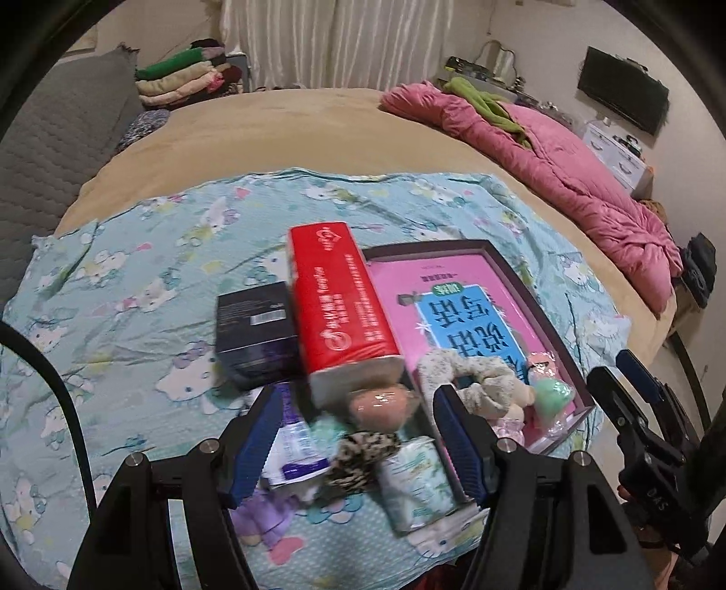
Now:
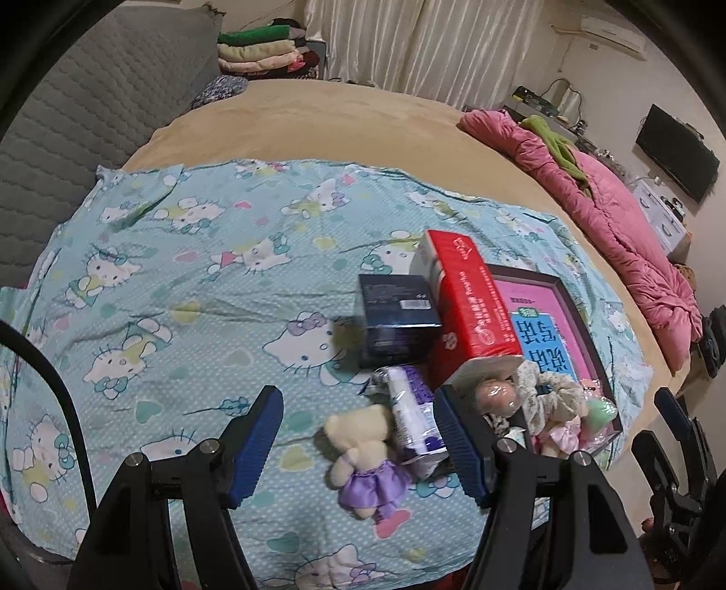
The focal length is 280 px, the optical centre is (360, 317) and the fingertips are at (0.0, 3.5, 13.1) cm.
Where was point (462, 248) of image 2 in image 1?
[326, 238]
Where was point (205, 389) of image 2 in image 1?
[114, 431]
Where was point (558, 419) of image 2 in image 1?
[487, 416]
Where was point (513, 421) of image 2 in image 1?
[416, 432]
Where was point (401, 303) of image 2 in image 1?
[252, 320]
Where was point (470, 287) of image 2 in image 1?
[327, 283]
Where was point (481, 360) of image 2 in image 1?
[330, 371]
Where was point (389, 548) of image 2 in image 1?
[290, 574]
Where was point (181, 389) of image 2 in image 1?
[98, 433]
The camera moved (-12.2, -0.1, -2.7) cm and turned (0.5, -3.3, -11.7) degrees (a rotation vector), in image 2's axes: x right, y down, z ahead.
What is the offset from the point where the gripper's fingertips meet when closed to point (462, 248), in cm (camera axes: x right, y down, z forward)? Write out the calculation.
Same point in image 1: (326, 238)
Lens distortion: too large to triangulate
Estimated depth ~ 30.7 cm
Right of the camera ~ 12.0 cm
Down from the camera ~ -8.1 cm
Offset = (right, down, depth) - fingertips = (12.0, -8.1, 30.7) - (0.0, 3.5, 13.1) = (12.0, -11.6, 17.6) cm
Would the fingertips close on that exact spot? no
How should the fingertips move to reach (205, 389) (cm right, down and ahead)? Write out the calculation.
Same point in image 1: (114, 431)
Lens distortion: too large to triangulate
Estimated depth ~ 23.2 cm
Right of the camera ~ -14.9 cm
Down from the camera ~ 6.9 cm
Offset = (right, down, depth) - fingertips = (-14.9, 6.9, 23.2) - (0.0, 3.5, 13.1) = (-14.9, 3.4, 10.1) cm
Would the fingertips close on that exact spot? no
